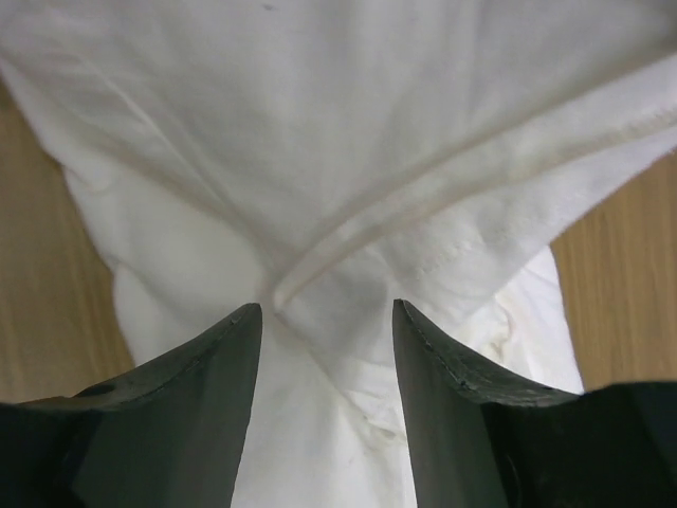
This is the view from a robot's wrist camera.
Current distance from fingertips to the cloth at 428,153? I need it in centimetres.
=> About 6.7 cm from the cloth at 428,153.
